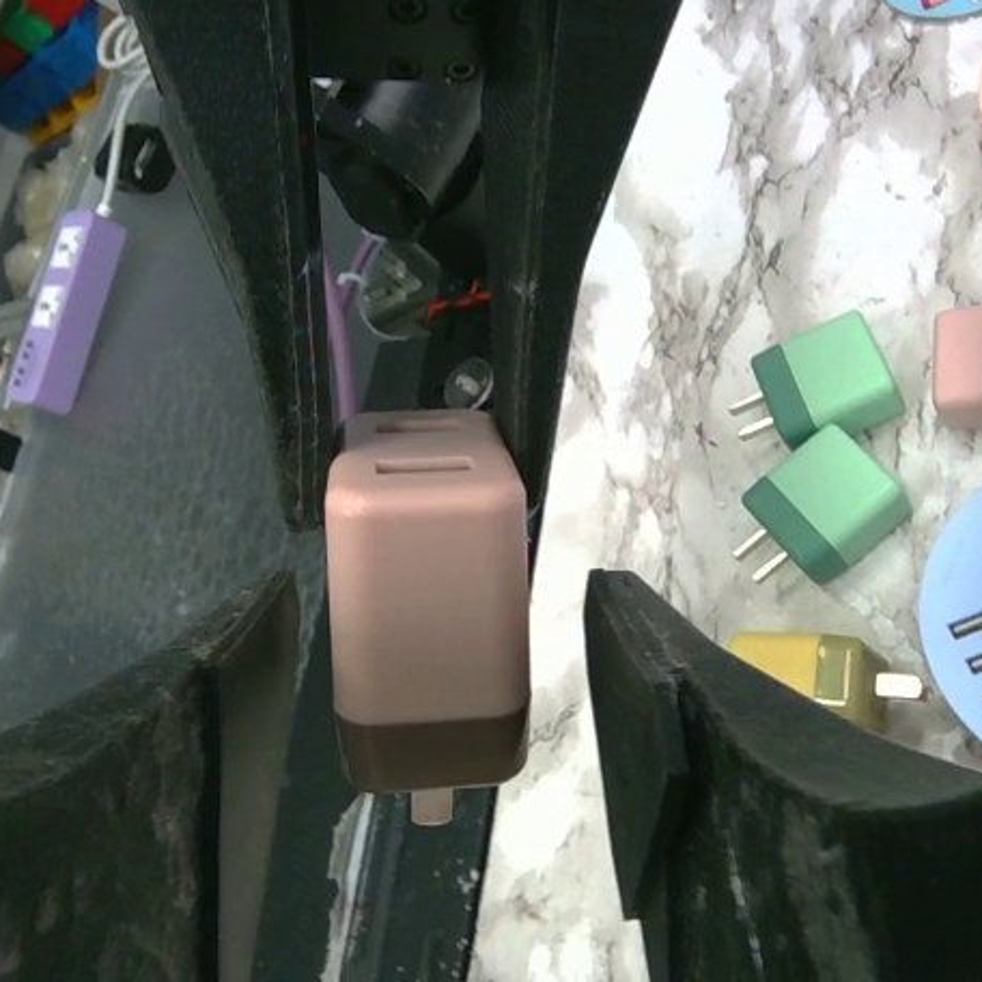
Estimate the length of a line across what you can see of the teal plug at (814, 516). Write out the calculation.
Physical size ≈ 4.4 cm
Edges: (774, 470), (854, 563)
Apparent size = sqrt((854 - 774)^2 + (563 - 470)^2) = 123 px
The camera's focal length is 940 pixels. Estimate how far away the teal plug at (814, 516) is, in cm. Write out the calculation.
Depth = focal length * physical size / apparent size = 940 * 4.4 / 123 = 33.6 cm
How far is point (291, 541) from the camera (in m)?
0.525
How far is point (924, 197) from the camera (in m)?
0.386
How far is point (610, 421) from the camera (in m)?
0.436
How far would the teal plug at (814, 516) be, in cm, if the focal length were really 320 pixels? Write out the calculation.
Depth = focal length * physical size / apparent size = 320 * 4.4 / 123 = 11.4 cm
